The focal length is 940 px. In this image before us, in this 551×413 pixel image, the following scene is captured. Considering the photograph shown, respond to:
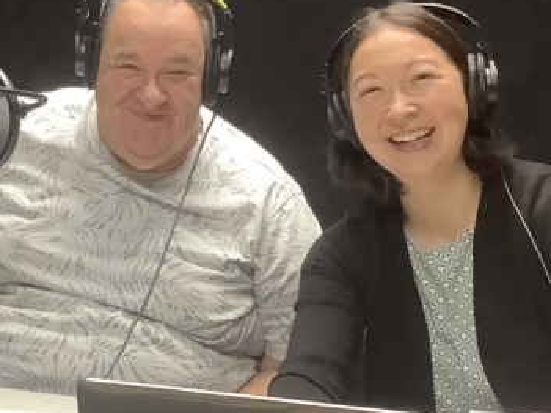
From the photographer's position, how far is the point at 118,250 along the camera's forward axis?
181cm

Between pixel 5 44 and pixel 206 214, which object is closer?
pixel 206 214

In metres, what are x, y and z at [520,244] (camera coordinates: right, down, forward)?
(0.39, 0.06, 1.51)

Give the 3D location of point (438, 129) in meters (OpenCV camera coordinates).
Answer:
(0.26, -0.12, 1.52)

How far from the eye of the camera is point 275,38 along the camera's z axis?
7.72 feet

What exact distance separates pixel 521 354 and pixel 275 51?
1120 millimetres

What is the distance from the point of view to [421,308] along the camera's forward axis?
1591 millimetres

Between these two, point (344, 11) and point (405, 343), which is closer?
point (405, 343)

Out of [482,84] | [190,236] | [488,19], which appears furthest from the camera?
[488,19]

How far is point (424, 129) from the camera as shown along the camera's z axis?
1.52 meters

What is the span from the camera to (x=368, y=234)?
163cm

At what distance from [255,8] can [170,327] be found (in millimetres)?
929

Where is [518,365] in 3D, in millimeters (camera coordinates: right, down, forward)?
(389, 255, 1520)

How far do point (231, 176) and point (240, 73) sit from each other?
583mm

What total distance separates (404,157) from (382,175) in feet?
0.37

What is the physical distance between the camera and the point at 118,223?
5.98 feet

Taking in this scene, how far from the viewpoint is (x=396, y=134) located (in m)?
1.52

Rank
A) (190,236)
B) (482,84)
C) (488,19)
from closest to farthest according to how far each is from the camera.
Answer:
(482,84) → (190,236) → (488,19)

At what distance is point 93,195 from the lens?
1846mm

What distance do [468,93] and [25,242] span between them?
0.88 m

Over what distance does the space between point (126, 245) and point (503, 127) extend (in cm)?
73

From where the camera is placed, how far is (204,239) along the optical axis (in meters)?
1.80

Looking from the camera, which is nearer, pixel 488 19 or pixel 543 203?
pixel 543 203
